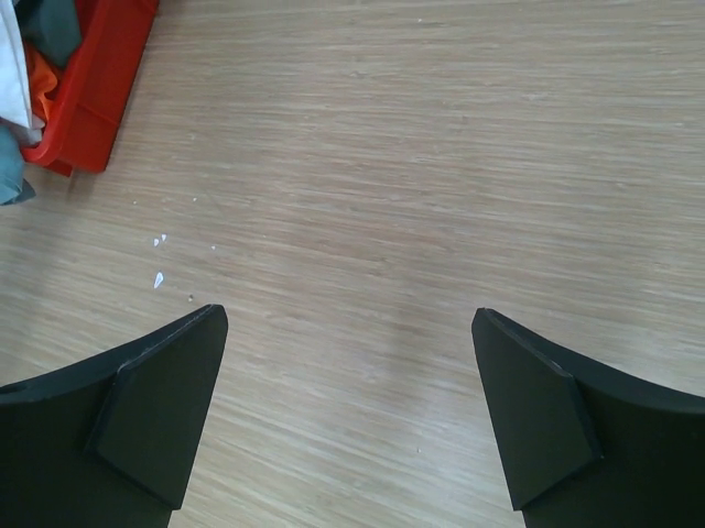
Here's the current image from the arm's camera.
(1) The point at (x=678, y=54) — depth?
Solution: About 0.31 metres from the camera.
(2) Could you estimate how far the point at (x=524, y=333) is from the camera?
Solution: Looks like 0.11 metres.
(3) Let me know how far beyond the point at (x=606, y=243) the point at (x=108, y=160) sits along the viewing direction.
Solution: The gap is 0.19 metres.
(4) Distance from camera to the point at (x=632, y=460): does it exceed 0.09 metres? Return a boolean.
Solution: false
